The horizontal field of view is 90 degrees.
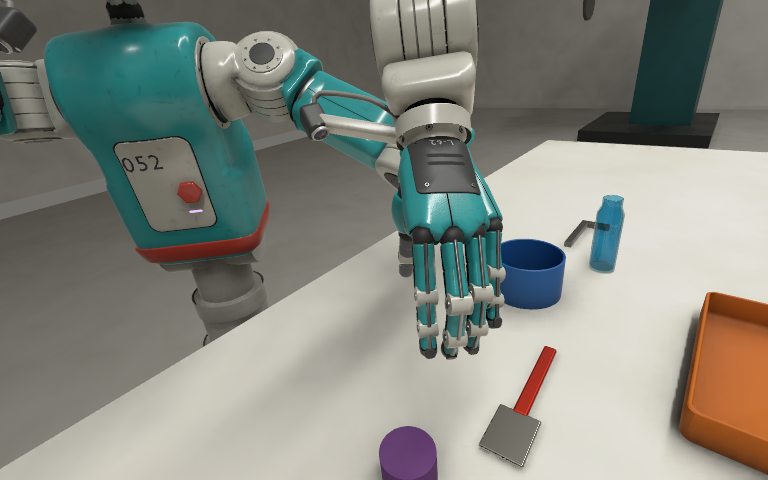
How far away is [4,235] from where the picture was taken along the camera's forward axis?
324.5 centimetres

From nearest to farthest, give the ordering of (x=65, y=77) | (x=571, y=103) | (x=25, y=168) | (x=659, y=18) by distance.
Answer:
(x=65, y=77)
(x=659, y=18)
(x=25, y=168)
(x=571, y=103)

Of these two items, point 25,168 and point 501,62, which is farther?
point 501,62

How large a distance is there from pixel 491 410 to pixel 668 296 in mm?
269

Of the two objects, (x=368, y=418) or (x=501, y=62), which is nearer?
(x=368, y=418)

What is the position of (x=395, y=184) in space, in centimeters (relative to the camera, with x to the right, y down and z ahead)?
(1.3, -6.4, 44.3)

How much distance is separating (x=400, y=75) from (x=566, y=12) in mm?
7065

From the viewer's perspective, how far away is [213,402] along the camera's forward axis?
14.10 inches

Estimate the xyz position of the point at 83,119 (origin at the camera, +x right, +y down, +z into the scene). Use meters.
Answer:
(-0.339, -0.136, 0.436)

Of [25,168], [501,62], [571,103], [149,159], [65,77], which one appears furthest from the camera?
[501,62]

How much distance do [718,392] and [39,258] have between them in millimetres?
3632

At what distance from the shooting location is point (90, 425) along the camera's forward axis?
1.139 feet

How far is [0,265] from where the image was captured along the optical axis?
268.8 cm

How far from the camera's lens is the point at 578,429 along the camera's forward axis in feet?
0.983

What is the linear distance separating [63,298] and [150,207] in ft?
7.491

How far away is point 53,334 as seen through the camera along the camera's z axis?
6.162 feet

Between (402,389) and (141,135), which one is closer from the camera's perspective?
(402,389)

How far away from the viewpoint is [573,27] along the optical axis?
583.1 cm

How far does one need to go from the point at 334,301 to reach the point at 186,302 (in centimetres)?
183.9

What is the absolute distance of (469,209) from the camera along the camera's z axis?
0.627 ft

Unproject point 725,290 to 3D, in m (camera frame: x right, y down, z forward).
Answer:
(0.385, 0.057, 0.436)

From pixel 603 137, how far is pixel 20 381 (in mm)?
4897

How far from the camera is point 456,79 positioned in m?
0.205
